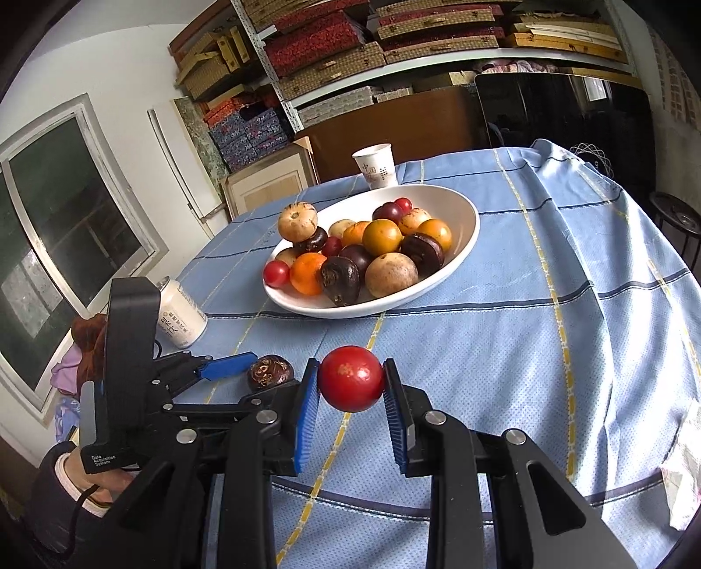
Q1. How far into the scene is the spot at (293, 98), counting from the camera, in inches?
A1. The camera is 42.1 inches from the spot at (293, 98).

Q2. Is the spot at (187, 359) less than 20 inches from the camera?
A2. yes

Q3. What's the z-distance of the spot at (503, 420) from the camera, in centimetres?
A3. I'd say 13.7 centimetres.

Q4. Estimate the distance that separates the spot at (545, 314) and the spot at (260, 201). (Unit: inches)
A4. I'd say 60.5 inches.

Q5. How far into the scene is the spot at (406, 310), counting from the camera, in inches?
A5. 9.4 inches or so.

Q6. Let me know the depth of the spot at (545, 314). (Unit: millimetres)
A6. Estimated at 176 millimetres.

